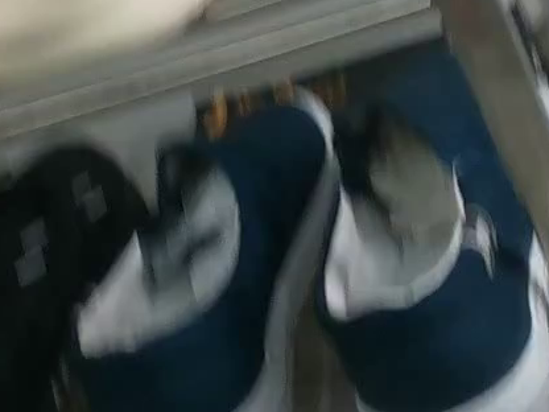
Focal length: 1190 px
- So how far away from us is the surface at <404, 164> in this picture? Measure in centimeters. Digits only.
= 50.2
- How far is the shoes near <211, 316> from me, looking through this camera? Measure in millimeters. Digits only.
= 459
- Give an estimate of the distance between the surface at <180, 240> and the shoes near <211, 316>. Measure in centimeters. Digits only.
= 11.3
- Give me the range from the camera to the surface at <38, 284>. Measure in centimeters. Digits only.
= 56.1
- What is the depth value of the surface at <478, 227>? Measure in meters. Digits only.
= 0.434
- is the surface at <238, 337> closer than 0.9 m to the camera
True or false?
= true
